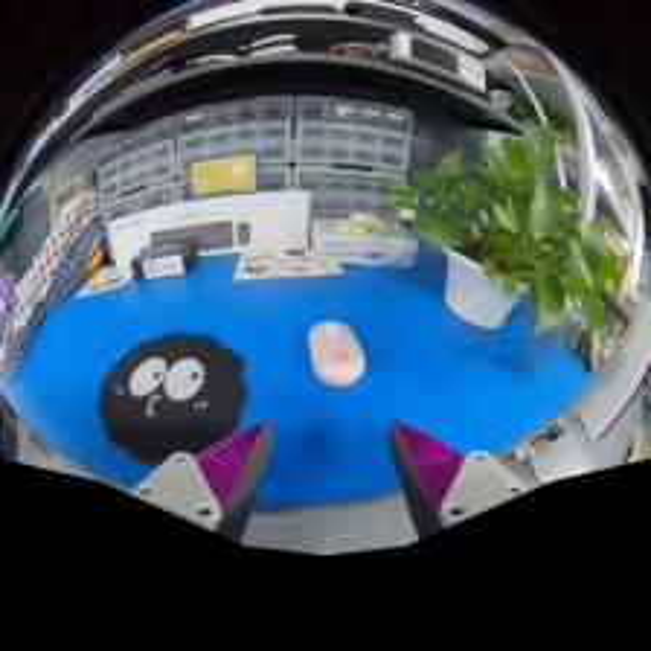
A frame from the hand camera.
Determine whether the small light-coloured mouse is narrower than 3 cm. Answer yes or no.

No

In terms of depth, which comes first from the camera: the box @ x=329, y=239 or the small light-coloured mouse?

The small light-coloured mouse

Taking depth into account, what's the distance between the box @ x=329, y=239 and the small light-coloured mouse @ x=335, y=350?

Around 28.9 cm

